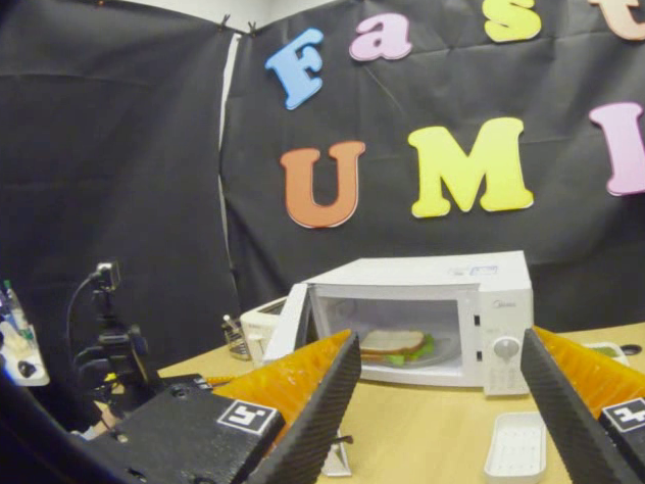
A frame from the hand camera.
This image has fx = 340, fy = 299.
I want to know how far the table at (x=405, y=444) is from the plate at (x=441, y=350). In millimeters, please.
About 273 mm
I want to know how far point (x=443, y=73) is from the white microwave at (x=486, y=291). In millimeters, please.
About 796 mm
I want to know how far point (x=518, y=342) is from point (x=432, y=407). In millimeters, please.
About 209 mm
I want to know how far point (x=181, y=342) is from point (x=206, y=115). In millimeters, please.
About 1013 mm
